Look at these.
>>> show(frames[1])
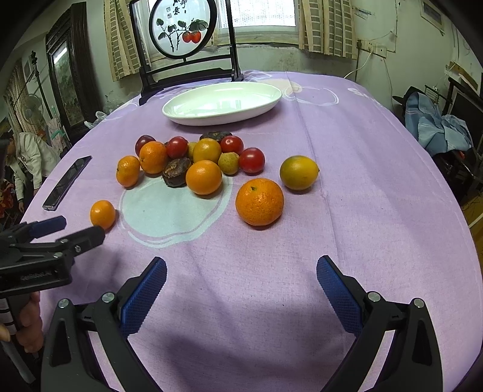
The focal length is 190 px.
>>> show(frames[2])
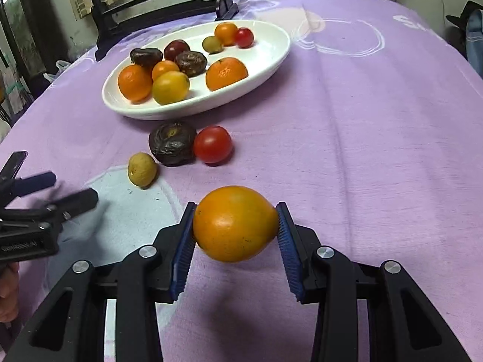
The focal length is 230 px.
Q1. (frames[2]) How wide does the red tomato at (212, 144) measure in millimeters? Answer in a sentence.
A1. I'd say 32 mm.

